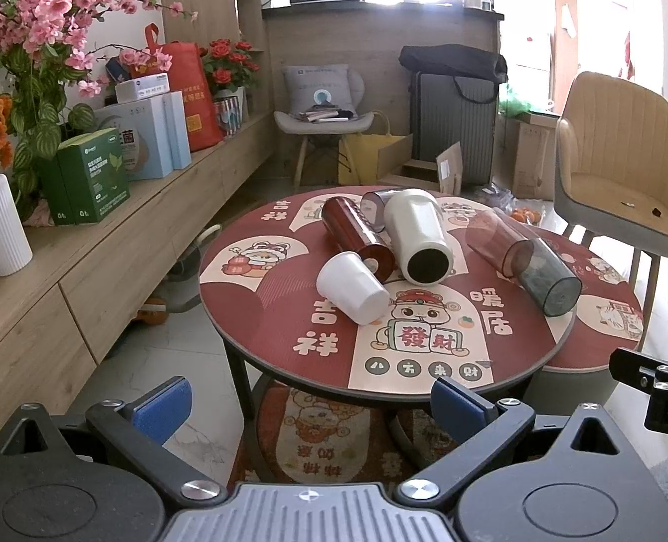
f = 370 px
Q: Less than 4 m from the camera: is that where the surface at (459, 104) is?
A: yes
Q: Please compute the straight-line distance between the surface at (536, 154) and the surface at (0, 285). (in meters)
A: Just about 2.28 m.
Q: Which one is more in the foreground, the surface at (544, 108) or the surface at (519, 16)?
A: The surface at (544, 108) is the nearer one.
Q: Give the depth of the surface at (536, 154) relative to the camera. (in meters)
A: About 1.78 m.
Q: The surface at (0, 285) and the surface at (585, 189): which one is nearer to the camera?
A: The surface at (0, 285), by the look of it.
